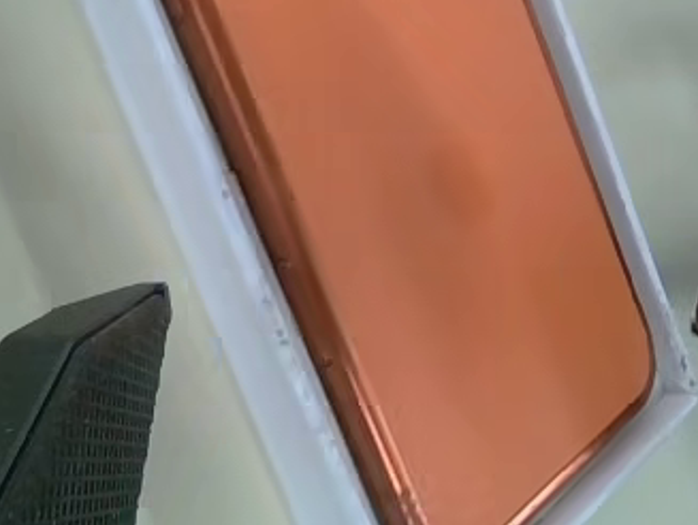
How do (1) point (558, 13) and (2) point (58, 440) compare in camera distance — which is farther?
(1) point (558, 13)

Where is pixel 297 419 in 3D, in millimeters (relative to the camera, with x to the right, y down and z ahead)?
(-8, 24, 129)

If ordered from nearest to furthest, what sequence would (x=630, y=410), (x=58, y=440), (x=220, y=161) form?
(x=58, y=440), (x=220, y=161), (x=630, y=410)

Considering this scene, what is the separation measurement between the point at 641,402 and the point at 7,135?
129 mm

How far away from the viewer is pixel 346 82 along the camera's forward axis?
13.4 centimetres

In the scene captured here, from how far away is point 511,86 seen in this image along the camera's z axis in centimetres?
16.1

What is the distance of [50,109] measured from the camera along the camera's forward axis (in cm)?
12.8

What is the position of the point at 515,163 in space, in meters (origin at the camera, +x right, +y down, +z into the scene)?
(0.031, -0.019, 0.158)

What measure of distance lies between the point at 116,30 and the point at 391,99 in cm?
4.5

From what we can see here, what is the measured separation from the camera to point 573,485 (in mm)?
155

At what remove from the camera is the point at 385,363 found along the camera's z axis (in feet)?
0.43

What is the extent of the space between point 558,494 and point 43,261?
96mm

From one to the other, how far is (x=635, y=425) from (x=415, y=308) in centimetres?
6.1

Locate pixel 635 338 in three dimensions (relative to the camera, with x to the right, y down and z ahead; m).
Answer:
(0.059, 0.016, 0.173)

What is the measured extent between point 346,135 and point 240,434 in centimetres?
5.2

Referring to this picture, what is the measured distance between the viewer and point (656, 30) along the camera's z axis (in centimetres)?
24.2

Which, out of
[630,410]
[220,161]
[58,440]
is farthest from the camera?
[630,410]

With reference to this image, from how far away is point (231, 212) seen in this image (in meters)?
0.12

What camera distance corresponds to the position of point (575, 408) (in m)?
0.16

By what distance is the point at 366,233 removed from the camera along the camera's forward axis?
13.3 cm

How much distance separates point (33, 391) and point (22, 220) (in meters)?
0.06

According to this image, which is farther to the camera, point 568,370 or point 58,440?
point 568,370

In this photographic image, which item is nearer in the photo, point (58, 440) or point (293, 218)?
point (58, 440)
